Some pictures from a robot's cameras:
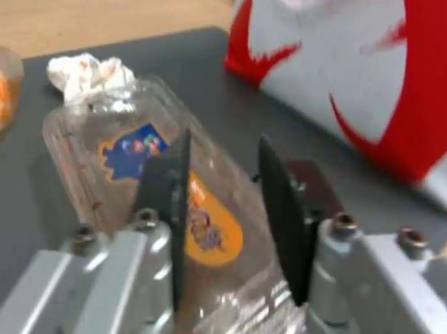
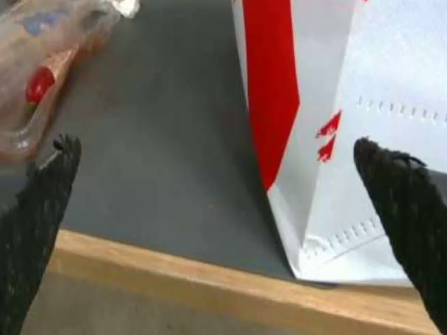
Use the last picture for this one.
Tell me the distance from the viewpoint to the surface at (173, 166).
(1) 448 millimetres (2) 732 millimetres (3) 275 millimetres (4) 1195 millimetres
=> 3
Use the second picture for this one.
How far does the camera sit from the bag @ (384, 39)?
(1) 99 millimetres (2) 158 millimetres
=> 2
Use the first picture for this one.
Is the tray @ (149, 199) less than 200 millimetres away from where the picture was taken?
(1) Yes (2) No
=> 1
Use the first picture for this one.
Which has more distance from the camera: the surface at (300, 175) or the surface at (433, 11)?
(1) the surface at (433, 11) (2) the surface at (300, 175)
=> 1
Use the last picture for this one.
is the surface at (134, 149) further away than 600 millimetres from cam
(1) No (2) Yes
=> 1
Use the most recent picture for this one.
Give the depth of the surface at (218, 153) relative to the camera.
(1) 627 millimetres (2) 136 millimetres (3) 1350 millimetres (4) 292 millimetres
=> 4
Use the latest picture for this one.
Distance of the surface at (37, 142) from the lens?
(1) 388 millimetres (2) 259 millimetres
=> 2
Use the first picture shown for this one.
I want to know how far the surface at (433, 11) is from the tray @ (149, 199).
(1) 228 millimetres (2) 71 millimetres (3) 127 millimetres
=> 1
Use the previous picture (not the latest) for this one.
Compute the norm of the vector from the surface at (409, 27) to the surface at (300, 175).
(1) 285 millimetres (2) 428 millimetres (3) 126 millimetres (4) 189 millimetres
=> 4
